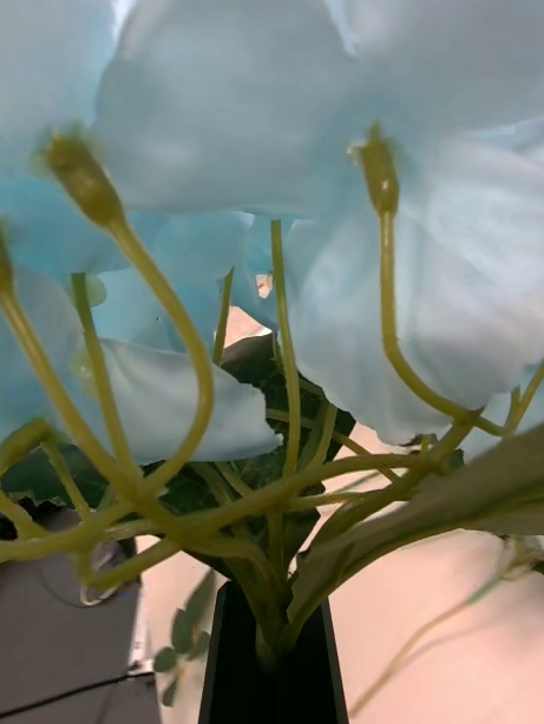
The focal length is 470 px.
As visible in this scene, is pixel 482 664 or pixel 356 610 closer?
pixel 482 664

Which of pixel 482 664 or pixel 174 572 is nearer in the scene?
pixel 482 664

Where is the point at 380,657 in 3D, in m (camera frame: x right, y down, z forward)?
(0.097, 0.263, 0.410)

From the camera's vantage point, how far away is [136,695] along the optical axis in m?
1.34

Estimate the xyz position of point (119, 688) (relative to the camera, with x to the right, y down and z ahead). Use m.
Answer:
(-0.465, 0.998, 1.392)

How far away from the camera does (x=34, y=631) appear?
5.728 ft

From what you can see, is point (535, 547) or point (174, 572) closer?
point (535, 547)

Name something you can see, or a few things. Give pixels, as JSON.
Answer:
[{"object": "large blue flower", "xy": [293, 160]}]

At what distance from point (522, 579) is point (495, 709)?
0.10 metres

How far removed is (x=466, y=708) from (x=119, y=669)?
144.1cm

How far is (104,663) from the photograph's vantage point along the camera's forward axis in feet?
4.88

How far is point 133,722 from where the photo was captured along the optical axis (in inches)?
50.70

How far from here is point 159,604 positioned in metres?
0.58

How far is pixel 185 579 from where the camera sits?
59.0cm

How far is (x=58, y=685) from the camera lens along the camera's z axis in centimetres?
151.3

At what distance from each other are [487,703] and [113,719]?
1.40 metres

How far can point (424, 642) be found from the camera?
40.1 cm

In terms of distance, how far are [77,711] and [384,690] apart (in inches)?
58.08
